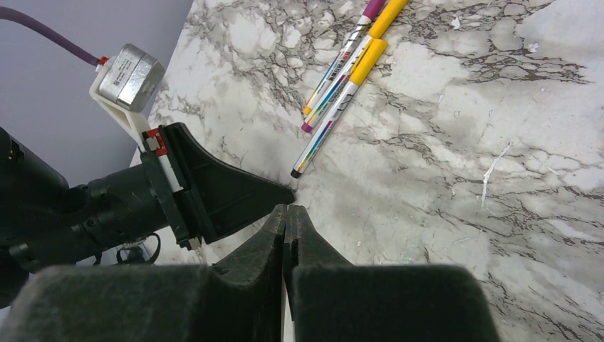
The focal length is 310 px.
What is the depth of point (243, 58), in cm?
39.2
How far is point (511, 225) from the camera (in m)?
0.181
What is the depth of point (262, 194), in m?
0.275
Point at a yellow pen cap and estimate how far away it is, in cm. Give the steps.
Position in the image: (378, 45)
Edge pixels: (353, 82), (382, 40)
Size in pixels = sqrt((382 - 353)**2 + (82 - 40)**2) = 51 px
Actual size ~ 4.0 cm
Depth = focal length * actual size / size in pixels = 310 * 4.0 / 51 = 24.3 cm
